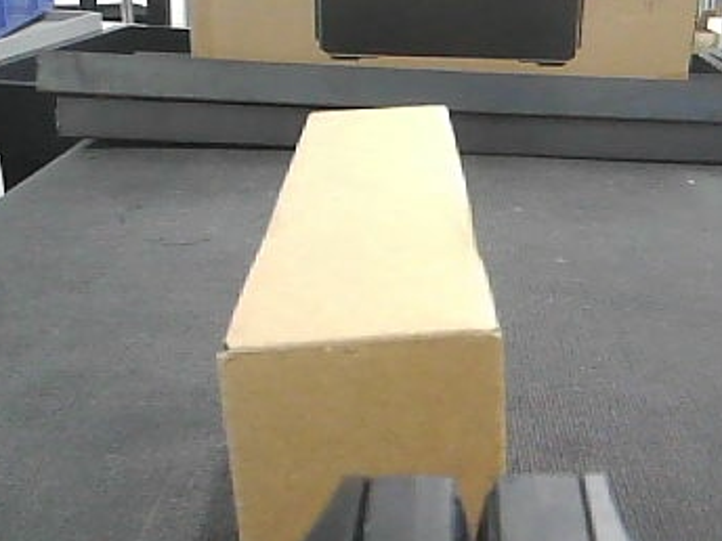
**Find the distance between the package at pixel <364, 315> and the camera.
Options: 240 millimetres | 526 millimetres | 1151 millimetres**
240 millimetres

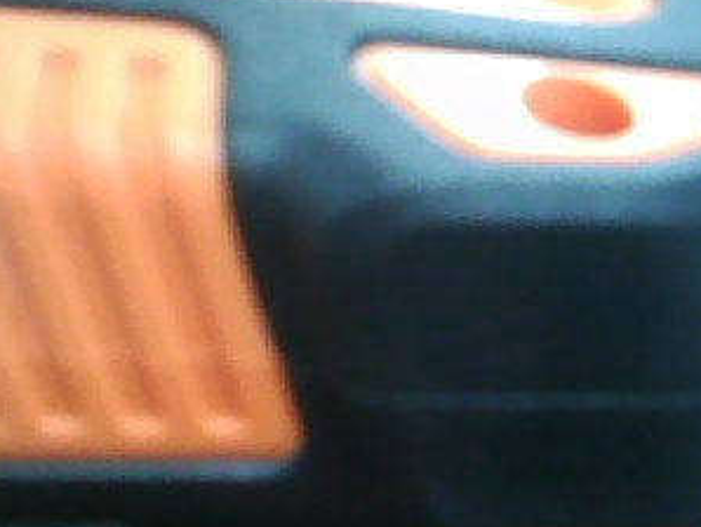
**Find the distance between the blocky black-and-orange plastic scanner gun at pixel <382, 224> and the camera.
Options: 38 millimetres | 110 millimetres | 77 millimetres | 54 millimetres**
54 millimetres

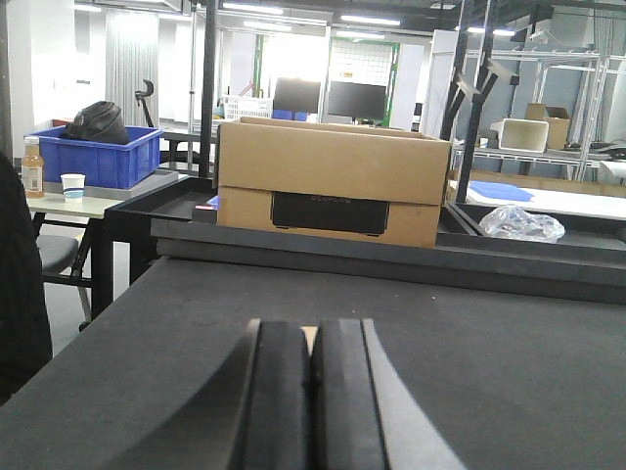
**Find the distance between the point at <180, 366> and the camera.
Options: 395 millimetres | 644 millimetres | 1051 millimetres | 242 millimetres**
644 millimetres

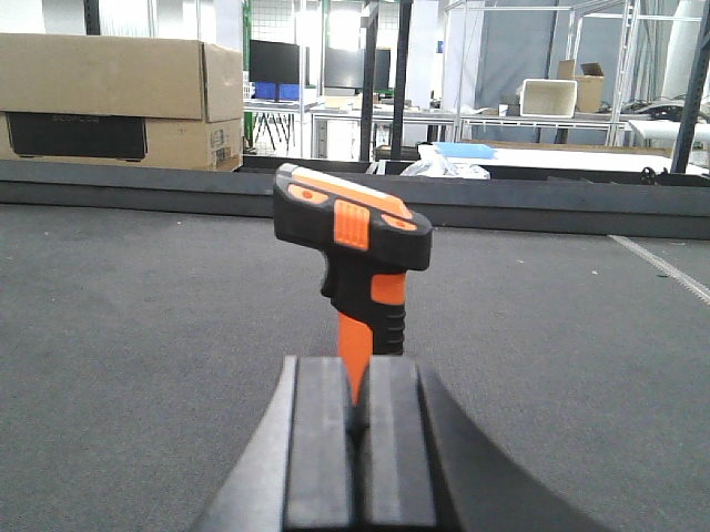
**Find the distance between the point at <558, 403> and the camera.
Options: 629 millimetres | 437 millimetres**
437 millimetres

